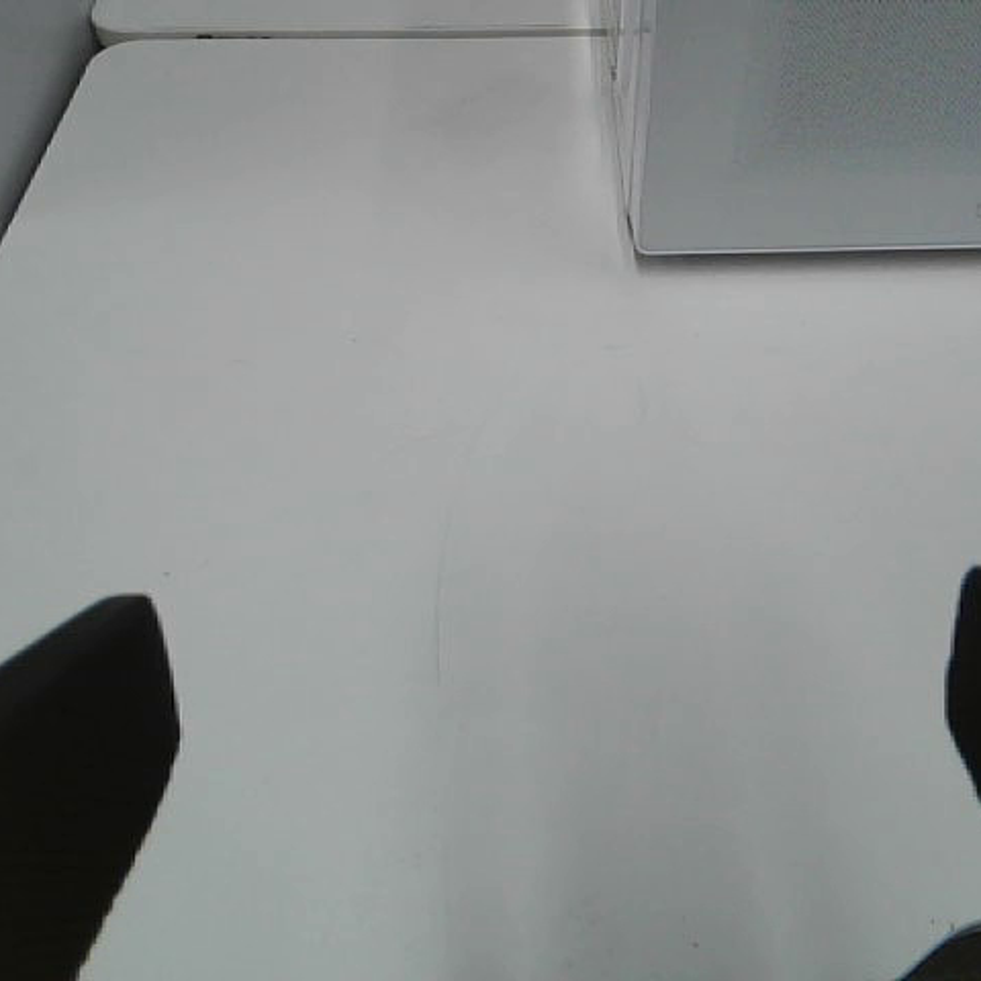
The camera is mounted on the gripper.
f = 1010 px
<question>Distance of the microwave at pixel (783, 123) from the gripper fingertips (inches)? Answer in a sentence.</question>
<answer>Distance is 15.8 in.</answer>
